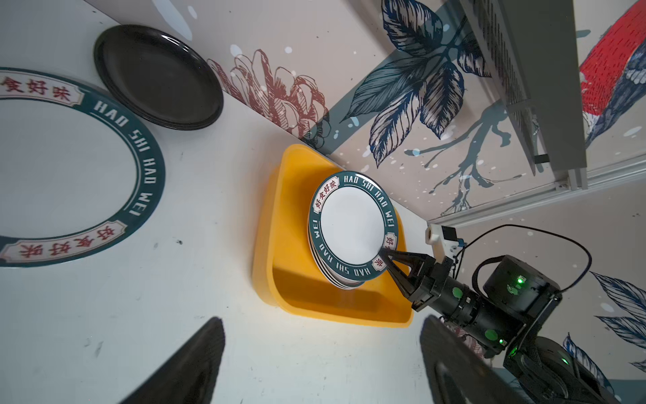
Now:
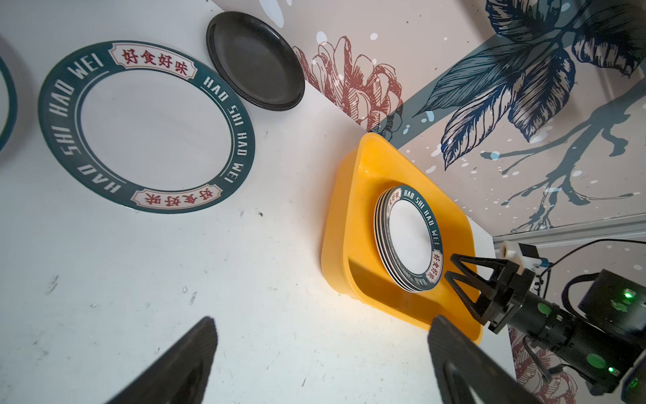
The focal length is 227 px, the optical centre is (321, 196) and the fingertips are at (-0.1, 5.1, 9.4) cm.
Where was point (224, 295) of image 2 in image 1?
[139, 337]
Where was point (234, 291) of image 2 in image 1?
[151, 330]
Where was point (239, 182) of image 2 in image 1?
[148, 213]
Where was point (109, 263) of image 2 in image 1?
out of view
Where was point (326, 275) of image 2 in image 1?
[258, 292]
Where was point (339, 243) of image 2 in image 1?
[265, 259]
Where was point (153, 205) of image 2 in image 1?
[32, 258]
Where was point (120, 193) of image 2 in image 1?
out of view
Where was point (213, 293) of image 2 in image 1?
[125, 338]
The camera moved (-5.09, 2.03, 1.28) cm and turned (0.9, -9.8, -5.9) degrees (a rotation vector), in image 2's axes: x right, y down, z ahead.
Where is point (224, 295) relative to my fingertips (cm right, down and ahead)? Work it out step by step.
In image 1: (139, 337)
Lens distortion: small
Without the rotation = (139, 337) rotated by (-0.9, 9.8, 5.9) degrees = (183, 310)
Parallax in x = 183 - 224 = -41 px
Pixels from centre = 183 - 321 = -138 px
Depth = (focal length * move right - pixels from centre * move ahead) / parallax = (227 * (-5.09) - (-138) * 1.28) / (-41) = (-1155.43 - (-176.64)) / (-41) = -978.79 / (-41) = 23.9 cm
Right of the camera ~ -10.3 cm
Down from the camera ~ 9.7 cm
Offset = (right, down, depth) - fingertips = (-10.3, 9.7, 23.9) - (-0.1, 5.1, 9.4) = (-10.2, 4.6, 14.5) cm
Between the fingers? no
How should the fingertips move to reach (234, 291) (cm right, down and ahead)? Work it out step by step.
In image 1: (151, 330)
Lens distortion: small
Without the rotation = (151, 330) rotated by (-0.9, 9.8, 5.9) degrees = (193, 306)
Parallax in x = 193 - 234 = -41 px
Pixels from centre = 193 - 321 = -128 px
Depth = (focal length * move right - pixels from centre * move ahead) / parallax = (227 * (-5.09) - (-128) * 1.28) / (-41) = (-1155.43 - (-163.84)) / (-41) = -991.59 / (-41) = 24.2 cm
Right of the camera ~ -9.4 cm
Down from the camera ~ 9.4 cm
Offset = (right, down, depth) - fingertips = (-9.4, 9.4, 24.2) - (-0.1, 5.1, 9.4) = (-9.3, 4.3, 14.8) cm
Between the fingers? no
